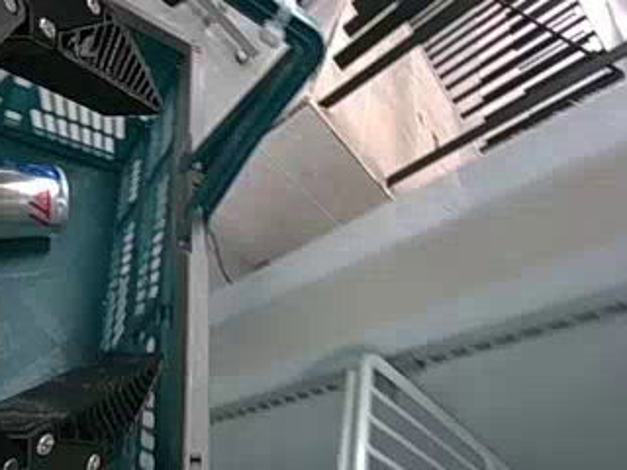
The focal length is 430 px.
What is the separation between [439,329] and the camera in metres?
0.246

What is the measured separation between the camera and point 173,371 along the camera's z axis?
19.2 centimetres

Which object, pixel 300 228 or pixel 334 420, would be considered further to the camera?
pixel 300 228

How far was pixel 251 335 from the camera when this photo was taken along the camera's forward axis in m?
0.285

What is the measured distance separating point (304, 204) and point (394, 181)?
9.02 inches

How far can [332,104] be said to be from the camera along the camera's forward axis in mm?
949

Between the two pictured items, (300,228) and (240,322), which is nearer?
(240,322)

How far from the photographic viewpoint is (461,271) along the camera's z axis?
0.214m

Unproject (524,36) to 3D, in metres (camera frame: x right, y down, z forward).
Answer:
(1.341, -1.268, 2.676)

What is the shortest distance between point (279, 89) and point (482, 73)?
9.985ft

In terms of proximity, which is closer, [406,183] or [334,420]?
[334,420]

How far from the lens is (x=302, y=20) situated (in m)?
0.163

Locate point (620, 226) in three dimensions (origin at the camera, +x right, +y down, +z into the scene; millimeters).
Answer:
(132, -4, 181)

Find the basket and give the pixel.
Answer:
(42, 324)

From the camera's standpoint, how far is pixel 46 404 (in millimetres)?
122

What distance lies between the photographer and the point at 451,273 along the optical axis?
0.216 meters

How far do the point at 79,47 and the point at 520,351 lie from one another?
259 millimetres

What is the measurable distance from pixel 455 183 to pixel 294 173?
805 millimetres
